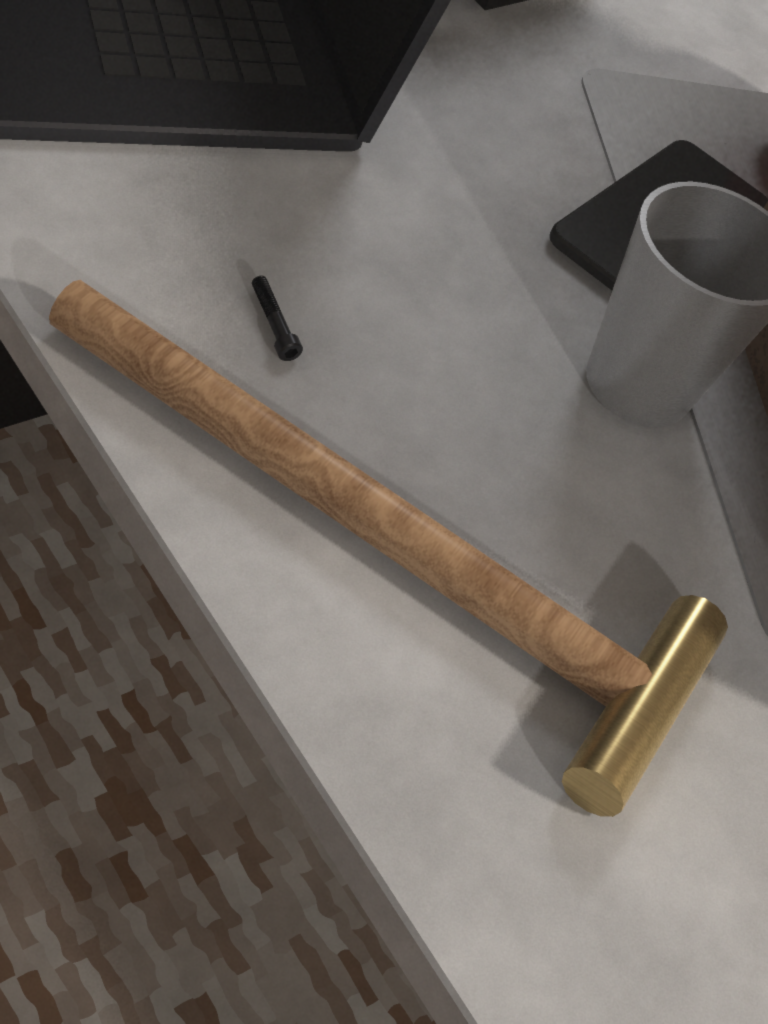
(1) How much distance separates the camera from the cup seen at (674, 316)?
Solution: 670 mm
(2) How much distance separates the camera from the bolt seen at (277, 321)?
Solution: 703 mm
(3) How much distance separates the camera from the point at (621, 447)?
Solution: 726 mm
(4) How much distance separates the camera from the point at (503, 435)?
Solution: 710 mm
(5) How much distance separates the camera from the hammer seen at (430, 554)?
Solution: 626 mm
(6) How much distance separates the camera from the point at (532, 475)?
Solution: 699 mm
